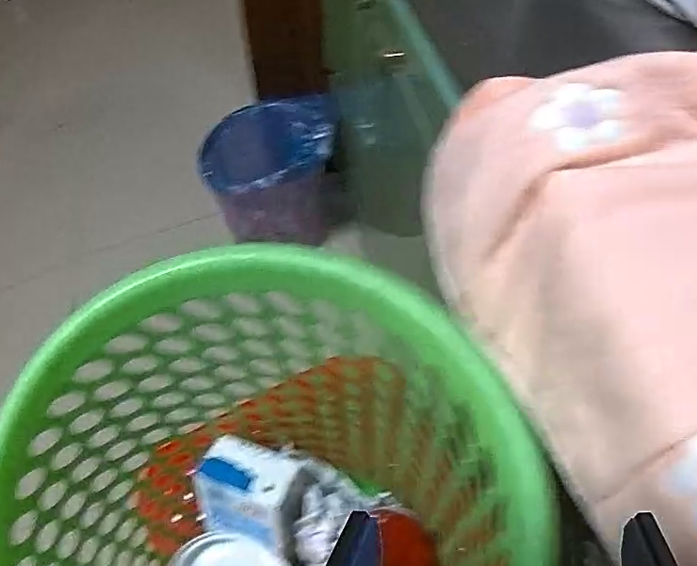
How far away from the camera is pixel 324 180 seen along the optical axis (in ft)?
3.59

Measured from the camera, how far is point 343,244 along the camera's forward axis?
119.4 cm

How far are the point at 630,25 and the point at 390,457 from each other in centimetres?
34.5

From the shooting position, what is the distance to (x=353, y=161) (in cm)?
98.7

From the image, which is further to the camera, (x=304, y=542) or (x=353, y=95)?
(x=353, y=95)

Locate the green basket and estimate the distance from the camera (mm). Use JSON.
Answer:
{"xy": [56, 356], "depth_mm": 269}

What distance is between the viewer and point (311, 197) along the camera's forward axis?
1.08 metres

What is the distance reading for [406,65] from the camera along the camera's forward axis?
18.49 inches

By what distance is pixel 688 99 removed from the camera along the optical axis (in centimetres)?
25.9

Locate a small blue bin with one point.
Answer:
[272, 168]

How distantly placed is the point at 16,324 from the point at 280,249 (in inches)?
47.06

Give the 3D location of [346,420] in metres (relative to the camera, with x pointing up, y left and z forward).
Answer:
(-0.090, 0.003, 0.377)

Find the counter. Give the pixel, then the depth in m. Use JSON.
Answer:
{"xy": [574, 7], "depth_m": 0.367}

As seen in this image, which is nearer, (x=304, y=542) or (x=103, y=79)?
(x=304, y=542)

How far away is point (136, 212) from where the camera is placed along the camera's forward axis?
4.432 ft

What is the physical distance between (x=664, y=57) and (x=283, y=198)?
825 mm

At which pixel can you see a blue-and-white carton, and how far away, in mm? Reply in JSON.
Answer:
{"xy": [242, 496], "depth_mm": 352}

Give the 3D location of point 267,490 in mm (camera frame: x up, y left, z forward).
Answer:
(-127, 56, 351)

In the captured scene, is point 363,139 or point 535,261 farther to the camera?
point 363,139

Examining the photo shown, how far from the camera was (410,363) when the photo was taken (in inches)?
10.70

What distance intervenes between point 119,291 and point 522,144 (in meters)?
0.21
